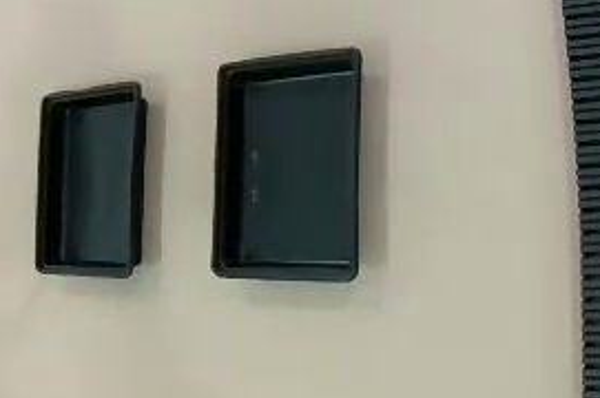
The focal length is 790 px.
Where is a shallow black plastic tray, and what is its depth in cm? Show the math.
Location: (291, 111)
Opposite edges: (214, 163), (356, 166)
Apparent size = sqrt((356 - 214)^2 + (166 - 163)^2) = 142 px
True size ≈ 12.6 cm
Distance = focal length * true size / apparent size = 790 * 12.6 / 142 = 70.1 cm
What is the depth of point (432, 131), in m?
0.613
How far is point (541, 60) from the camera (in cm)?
56.3
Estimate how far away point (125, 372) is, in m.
0.791
